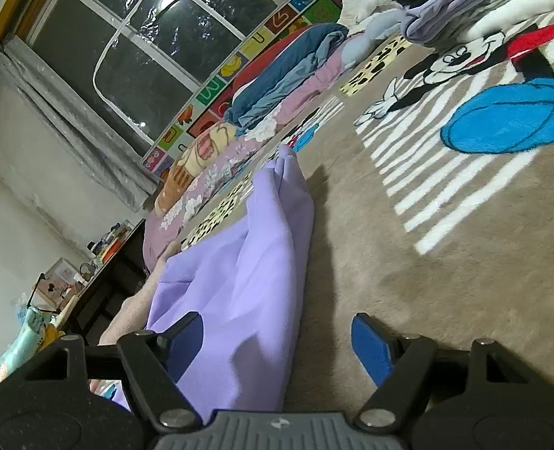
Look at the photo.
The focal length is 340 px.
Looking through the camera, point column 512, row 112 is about 152 mm away.
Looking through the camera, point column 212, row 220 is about 813 mm away.
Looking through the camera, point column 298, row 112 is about 1134 mm away.
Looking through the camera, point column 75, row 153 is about 1721 mm away.
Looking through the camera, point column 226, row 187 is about 1197 mm away.
